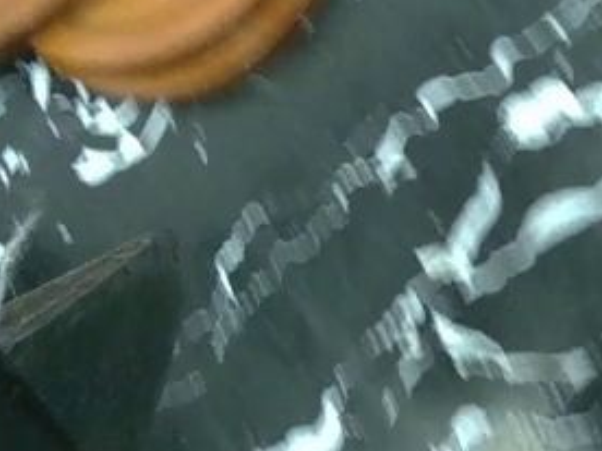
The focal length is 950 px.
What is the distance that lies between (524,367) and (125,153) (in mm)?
134

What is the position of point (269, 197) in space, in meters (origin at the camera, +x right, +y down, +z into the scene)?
(-0.008, -0.008, 0.278)

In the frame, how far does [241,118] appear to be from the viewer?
0.926 ft

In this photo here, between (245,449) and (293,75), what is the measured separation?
10.6 cm

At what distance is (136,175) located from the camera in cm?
29.4

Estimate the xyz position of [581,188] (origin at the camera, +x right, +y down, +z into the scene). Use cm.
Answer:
(7.4, -1.0, 24.4)

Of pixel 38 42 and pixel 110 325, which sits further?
pixel 38 42

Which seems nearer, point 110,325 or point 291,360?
point 110,325

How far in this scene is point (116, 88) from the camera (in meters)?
0.284

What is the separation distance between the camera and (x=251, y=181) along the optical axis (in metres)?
0.280

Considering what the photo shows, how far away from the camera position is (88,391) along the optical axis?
123 mm

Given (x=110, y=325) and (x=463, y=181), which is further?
(x=463, y=181)

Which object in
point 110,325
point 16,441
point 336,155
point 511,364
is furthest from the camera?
point 336,155

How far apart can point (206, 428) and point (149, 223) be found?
0.061 metres

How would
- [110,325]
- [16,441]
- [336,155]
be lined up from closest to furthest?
1. [16,441]
2. [110,325]
3. [336,155]

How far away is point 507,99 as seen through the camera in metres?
0.252

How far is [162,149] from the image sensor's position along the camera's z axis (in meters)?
0.291

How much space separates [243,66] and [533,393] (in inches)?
4.75

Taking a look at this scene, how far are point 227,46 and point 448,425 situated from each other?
120 mm

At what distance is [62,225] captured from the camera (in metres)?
0.303

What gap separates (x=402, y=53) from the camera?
265 millimetres

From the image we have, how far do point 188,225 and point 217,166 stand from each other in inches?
0.74

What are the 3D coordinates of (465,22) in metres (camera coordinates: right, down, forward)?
(0.046, -0.057, 0.258)
